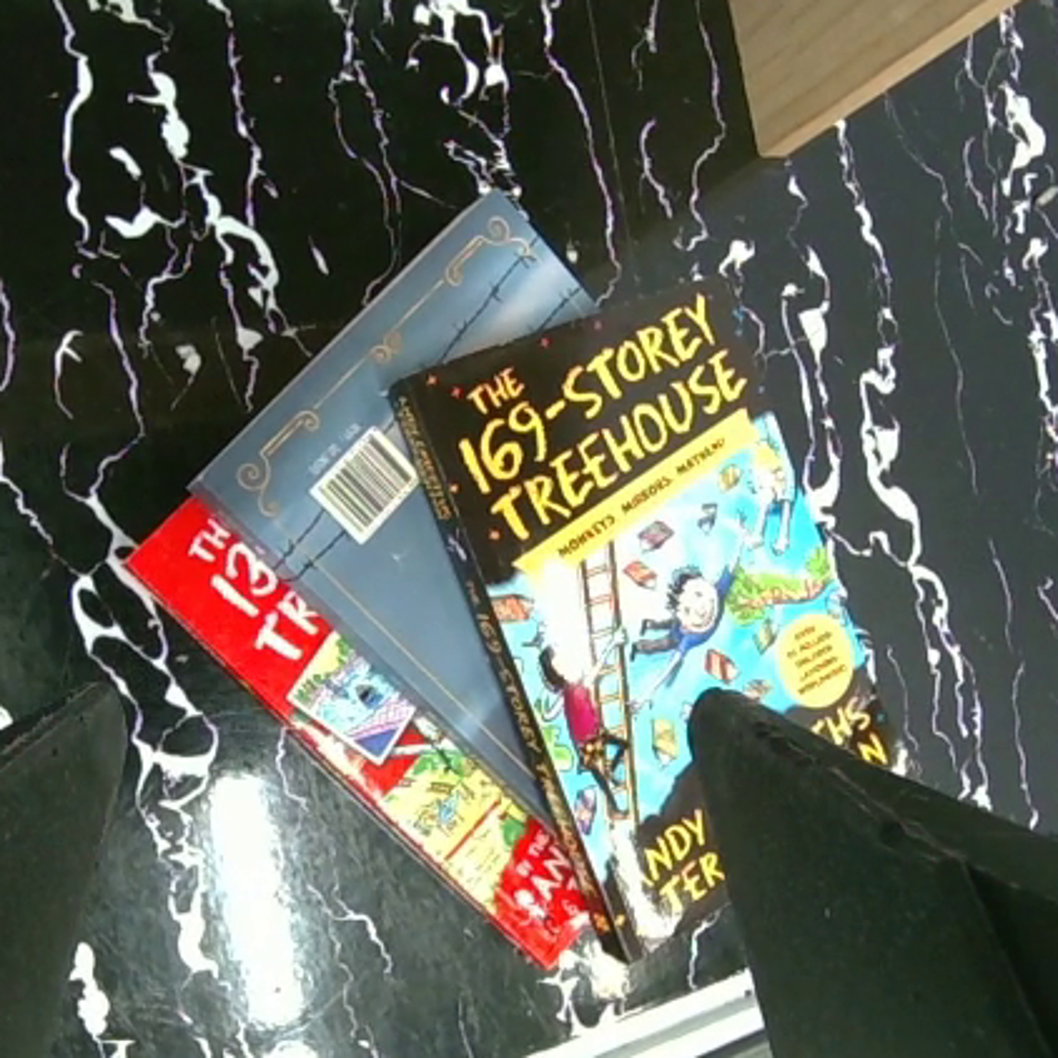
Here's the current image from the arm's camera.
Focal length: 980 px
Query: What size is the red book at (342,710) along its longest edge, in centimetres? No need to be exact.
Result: 20 cm.
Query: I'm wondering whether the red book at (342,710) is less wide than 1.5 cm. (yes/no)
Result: No.
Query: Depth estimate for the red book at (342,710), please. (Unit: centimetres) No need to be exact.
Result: 31 cm.
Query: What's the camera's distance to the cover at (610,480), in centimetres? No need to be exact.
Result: 32 cm.
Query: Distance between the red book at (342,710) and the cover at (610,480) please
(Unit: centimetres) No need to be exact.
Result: 11 cm.
